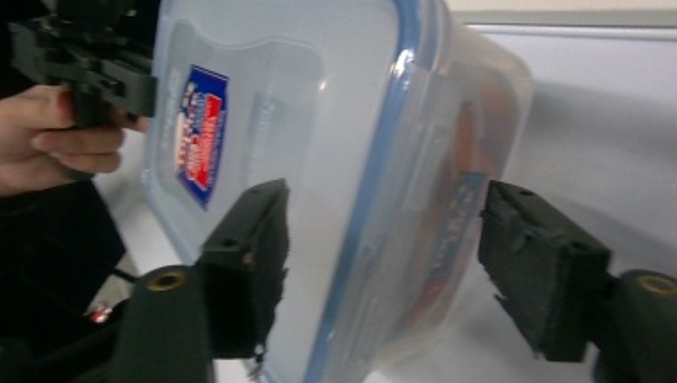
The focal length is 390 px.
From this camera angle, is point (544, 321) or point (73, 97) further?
point (73, 97)

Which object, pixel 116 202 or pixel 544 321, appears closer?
pixel 544 321

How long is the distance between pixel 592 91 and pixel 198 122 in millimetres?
177

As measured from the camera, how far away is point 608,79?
152mm

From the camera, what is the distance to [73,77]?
0.23m

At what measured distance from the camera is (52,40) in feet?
0.80

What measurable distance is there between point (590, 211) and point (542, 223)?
80 mm

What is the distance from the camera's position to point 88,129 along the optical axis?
294 millimetres

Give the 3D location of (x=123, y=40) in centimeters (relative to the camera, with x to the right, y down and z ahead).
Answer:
(-15.8, -11.1, 28.6)

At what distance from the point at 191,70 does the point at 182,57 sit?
15 mm

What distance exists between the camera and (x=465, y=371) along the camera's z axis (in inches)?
5.50

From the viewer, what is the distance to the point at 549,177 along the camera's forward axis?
0.494 ft

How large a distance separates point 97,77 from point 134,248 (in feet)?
0.54

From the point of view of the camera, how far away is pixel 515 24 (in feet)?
0.62

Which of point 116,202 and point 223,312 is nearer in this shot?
point 223,312

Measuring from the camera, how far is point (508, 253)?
83mm

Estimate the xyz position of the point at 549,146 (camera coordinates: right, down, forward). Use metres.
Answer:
(0.086, -0.018, 0.156)

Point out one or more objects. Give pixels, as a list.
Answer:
- container (310,95)
